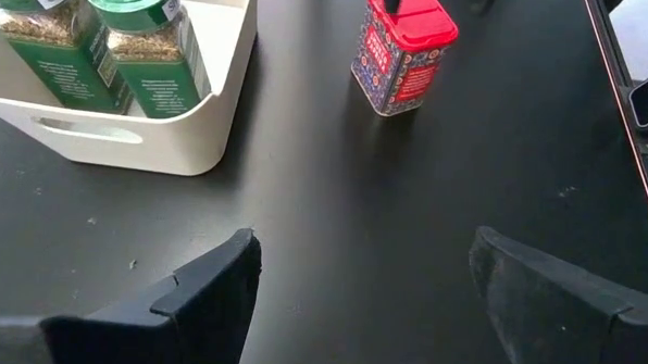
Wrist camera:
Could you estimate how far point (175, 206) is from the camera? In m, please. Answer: Roughly 0.257m.
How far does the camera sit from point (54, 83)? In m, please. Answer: Roughly 0.233m.
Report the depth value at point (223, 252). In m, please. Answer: Roughly 0.086m.
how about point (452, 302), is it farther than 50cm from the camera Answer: No.
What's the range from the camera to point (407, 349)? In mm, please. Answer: Roughly 229mm.
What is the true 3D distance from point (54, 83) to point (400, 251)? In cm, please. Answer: Roughly 26.1cm.
